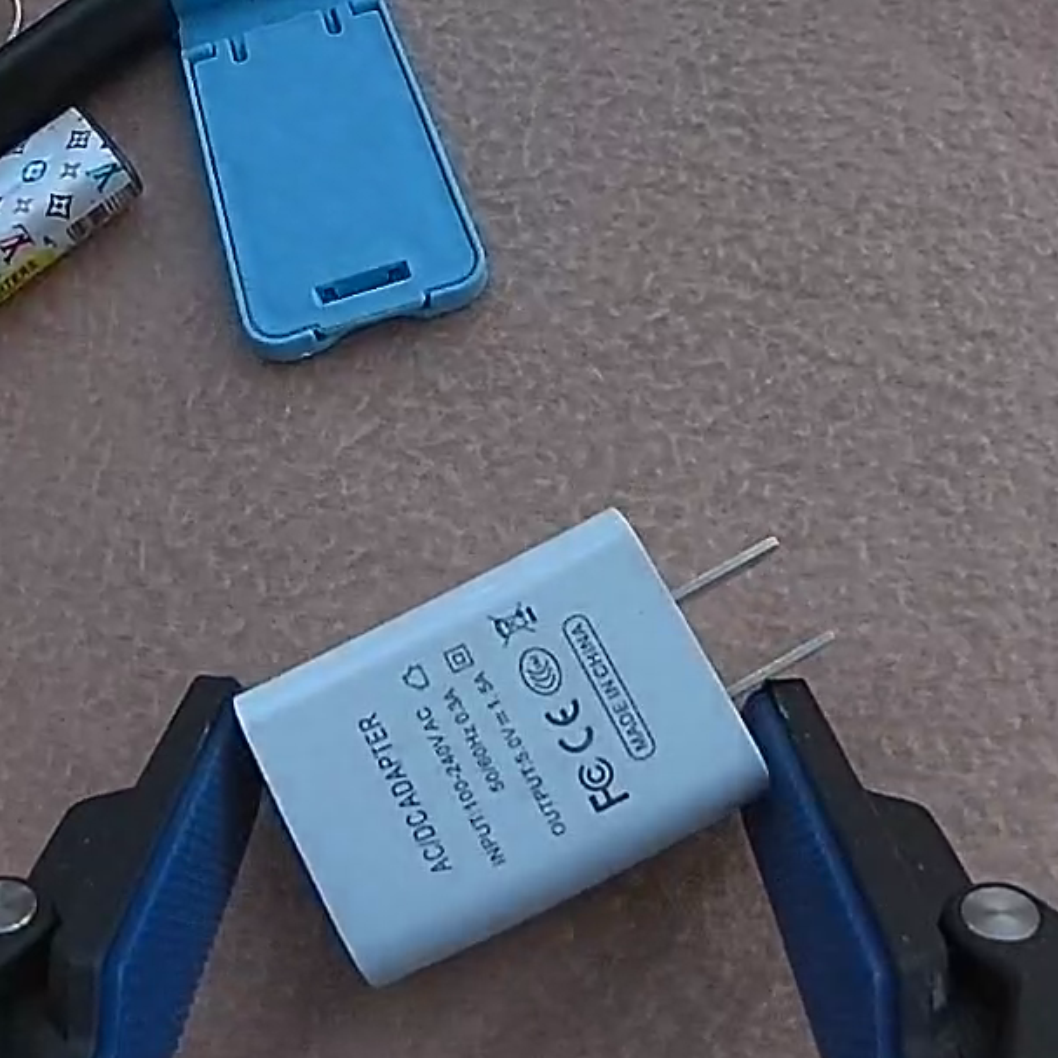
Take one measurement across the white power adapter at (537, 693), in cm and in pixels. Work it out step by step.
True span ≈ 3.3 cm
Edges: (479, 576), (623, 866)
Apparent span = √((623 − 479)² + (866 − 576)²) = 324 px
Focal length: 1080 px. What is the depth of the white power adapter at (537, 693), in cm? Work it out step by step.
Distance = focal length × true span / apparent span = 1080 × 3.3 / 324 = 11.0 cm
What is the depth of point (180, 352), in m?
0.153
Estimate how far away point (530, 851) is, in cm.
9.9
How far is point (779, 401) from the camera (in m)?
0.147
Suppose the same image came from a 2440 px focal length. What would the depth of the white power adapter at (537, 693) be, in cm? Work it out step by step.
Distance = focal length × true span / apparent span = 2440 × 3.3 / 324 = 24.9 cm
